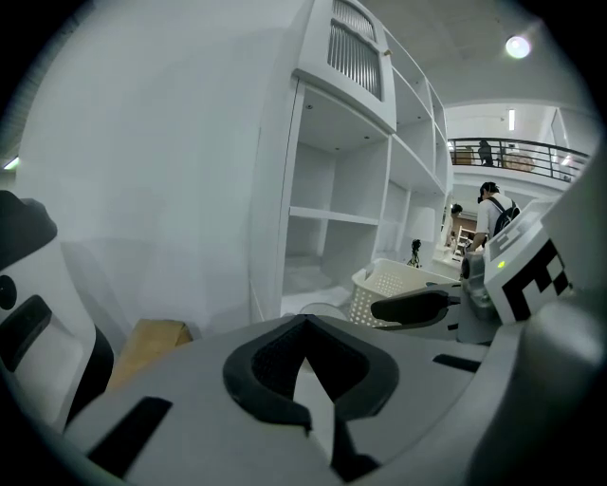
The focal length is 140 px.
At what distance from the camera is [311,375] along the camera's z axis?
7.35 inches

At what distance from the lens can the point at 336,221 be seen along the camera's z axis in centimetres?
50.6

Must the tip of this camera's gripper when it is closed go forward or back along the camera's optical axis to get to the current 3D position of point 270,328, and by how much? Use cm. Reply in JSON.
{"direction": "back", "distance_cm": 2.6}

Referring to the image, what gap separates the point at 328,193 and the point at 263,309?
0.45 m

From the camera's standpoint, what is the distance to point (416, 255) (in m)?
0.69

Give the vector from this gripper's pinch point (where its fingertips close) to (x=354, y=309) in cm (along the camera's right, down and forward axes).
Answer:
(8.3, 6.4, 12.8)

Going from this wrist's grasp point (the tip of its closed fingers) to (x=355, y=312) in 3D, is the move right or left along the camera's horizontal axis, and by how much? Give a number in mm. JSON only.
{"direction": "right", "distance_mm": 85}

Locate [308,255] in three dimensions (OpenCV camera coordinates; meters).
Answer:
(0.020, 0.042, 0.572)

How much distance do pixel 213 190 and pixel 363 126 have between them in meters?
0.45

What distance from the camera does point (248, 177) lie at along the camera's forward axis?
406 millimetres

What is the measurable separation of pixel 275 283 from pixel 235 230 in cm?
26.9

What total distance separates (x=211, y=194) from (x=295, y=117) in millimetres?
324

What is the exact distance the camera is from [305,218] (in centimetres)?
52.7

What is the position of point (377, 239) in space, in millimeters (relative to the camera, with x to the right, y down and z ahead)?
(204, -16, 367)

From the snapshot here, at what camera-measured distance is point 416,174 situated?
19.91 inches

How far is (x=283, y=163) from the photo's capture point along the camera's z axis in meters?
0.21

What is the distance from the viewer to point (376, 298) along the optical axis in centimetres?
20.6

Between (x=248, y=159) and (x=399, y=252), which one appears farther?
(x=399, y=252)

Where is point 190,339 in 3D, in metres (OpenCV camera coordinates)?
(-0.350, 0.291, 0.325)

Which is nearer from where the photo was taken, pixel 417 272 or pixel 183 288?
pixel 417 272

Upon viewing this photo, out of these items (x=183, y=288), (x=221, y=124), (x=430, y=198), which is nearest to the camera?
(x=221, y=124)

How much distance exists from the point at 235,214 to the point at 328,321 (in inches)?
16.78

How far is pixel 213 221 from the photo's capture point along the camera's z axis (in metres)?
0.40

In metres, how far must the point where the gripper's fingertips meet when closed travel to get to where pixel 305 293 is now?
0.32

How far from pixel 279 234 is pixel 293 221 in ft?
0.92

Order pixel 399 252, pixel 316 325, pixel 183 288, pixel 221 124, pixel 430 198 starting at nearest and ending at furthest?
pixel 316 325
pixel 221 124
pixel 183 288
pixel 430 198
pixel 399 252
